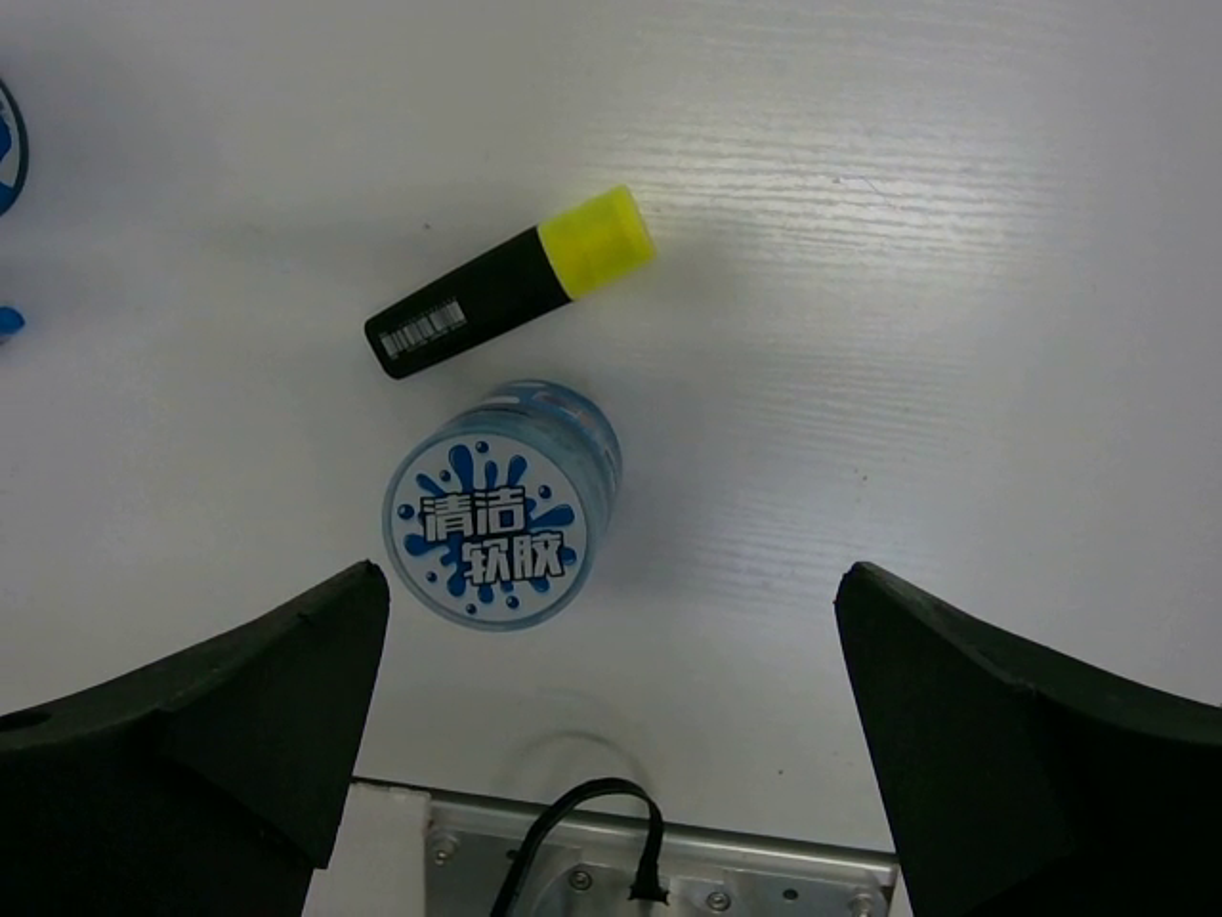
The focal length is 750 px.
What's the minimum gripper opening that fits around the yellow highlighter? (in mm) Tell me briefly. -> 25 mm wide.
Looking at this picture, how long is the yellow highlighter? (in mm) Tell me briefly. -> 104 mm, roughly.
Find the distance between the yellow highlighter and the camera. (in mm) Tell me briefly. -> Somewhere near 244 mm.
